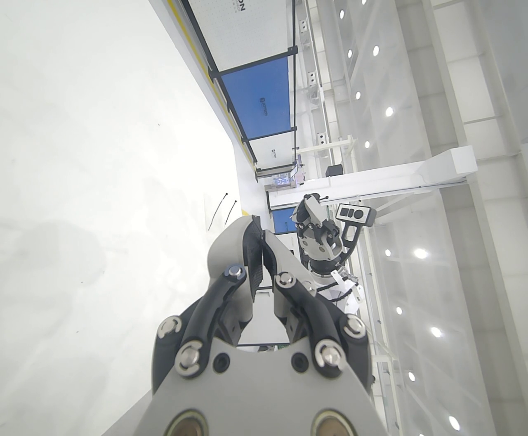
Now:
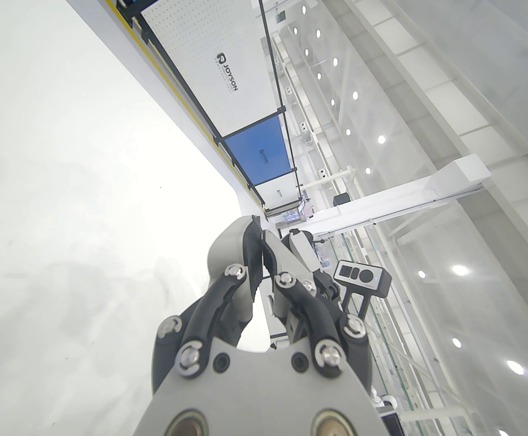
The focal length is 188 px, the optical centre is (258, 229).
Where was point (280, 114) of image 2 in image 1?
[290, 57]
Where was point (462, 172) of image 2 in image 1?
[453, 162]
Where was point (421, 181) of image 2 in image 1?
[414, 165]
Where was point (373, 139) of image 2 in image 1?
[381, 109]
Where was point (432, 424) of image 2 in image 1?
hidden
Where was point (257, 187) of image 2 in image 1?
[251, 142]
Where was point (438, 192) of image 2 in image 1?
[426, 179]
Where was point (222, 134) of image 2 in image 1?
[220, 68]
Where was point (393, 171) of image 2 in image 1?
[390, 149]
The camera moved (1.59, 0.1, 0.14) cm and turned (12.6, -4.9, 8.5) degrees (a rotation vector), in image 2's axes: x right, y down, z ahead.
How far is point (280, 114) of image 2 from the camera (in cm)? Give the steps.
Match in image 1: (290, 57)
Lens distortion: small
Without the rotation = (290, 57) rotated by (-12.6, 4.9, -8.5) degrees = (281, 116)
Parallax in y = 116 - 114 = 2 px, too small to triangulate
Depth by eye ~ 237.3 cm
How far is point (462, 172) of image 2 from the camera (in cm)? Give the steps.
Match in image 1: (453, 162)
Lens distortion: too large to triangulate
Depth by eye ~ 219.0 cm
